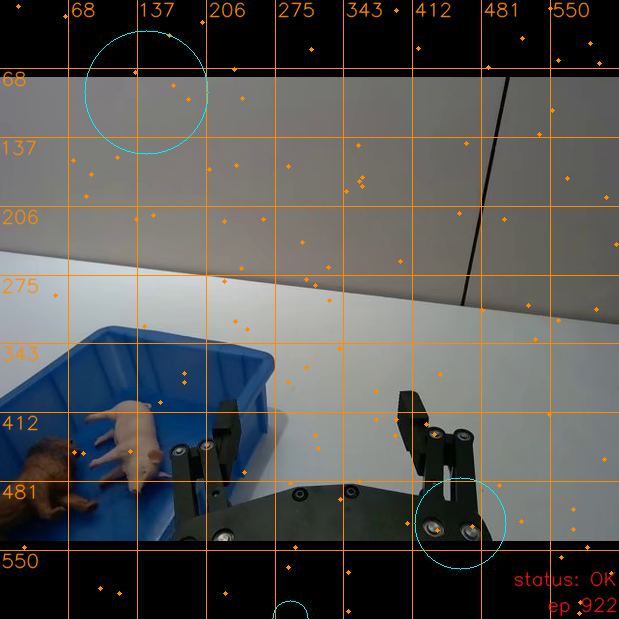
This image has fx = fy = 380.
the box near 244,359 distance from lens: 32 cm
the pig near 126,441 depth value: 30 cm
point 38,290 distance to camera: 60 cm
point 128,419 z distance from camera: 31 cm
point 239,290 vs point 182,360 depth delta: 23 cm
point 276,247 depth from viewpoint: 57 cm
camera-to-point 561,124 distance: 40 cm
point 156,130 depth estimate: 54 cm
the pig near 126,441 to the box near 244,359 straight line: 11 cm
